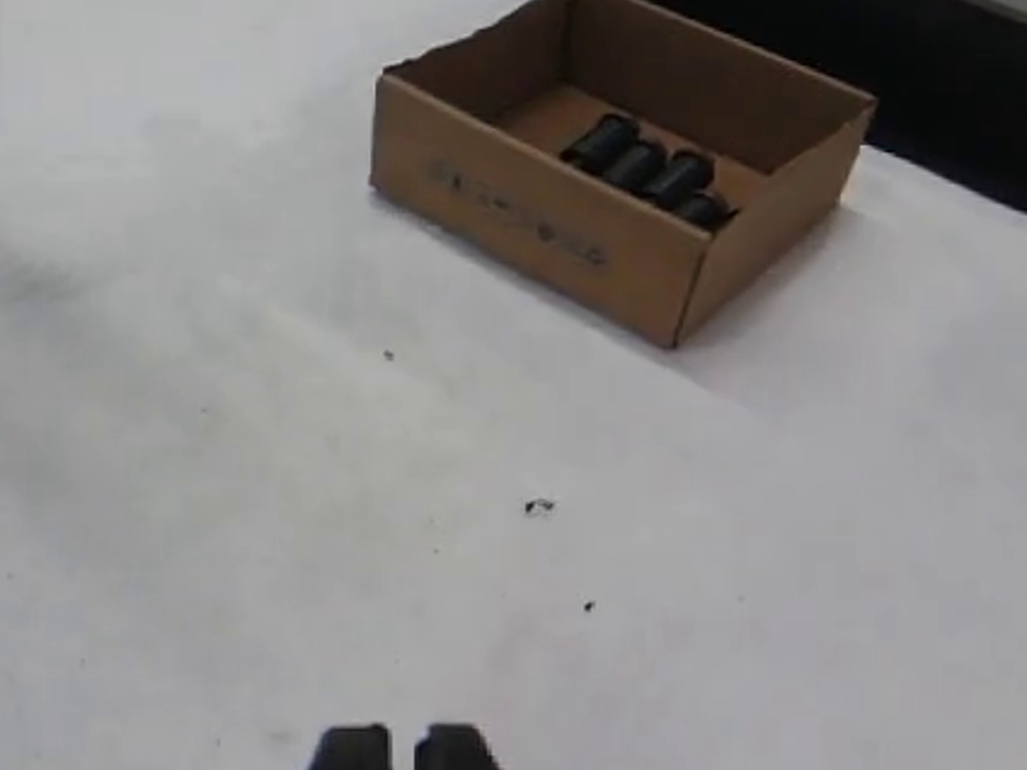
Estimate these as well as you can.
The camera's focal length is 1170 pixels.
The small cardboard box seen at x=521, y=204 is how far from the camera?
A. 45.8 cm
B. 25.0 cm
A. 45.8 cm

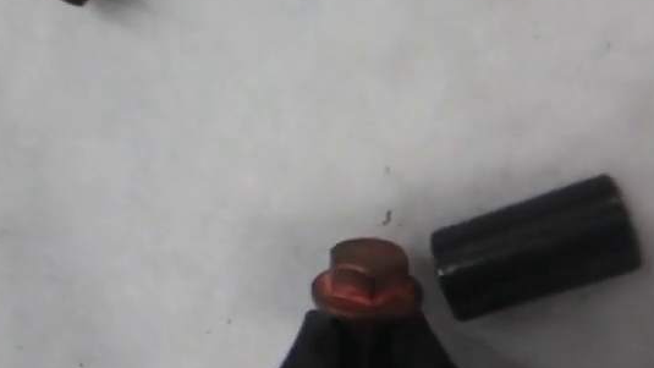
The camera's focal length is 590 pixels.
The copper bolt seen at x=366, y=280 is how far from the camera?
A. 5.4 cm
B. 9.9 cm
B. 9.9 cm

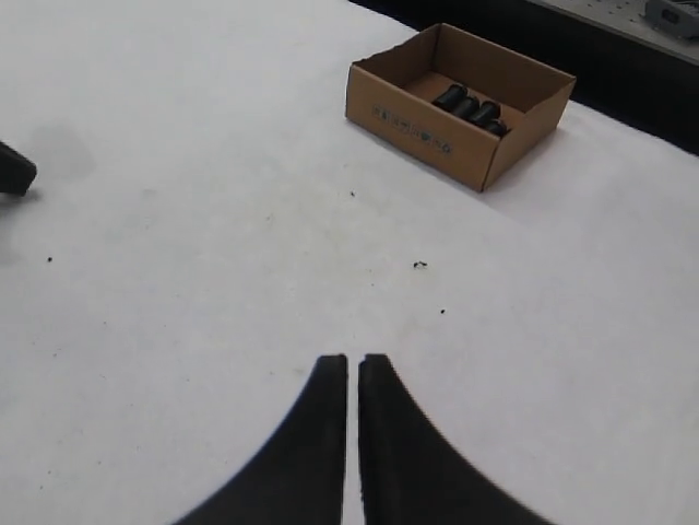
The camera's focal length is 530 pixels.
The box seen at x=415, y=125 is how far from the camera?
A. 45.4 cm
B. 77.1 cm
A. 45.4 cm

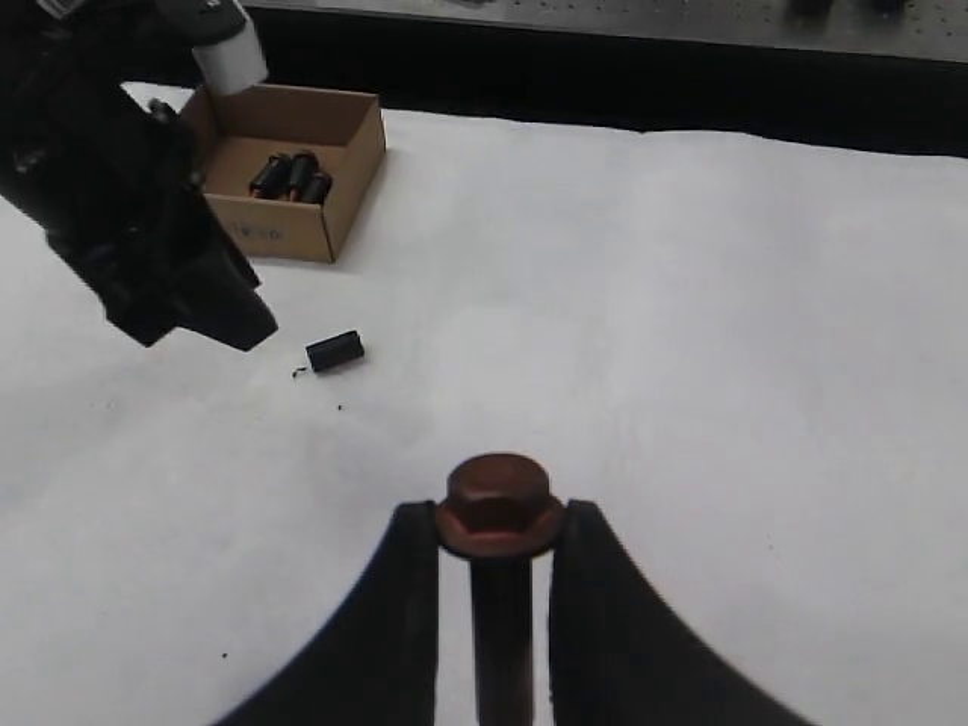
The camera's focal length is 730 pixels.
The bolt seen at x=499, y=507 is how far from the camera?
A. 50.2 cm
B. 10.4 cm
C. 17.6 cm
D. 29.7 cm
B. 10.4 cm

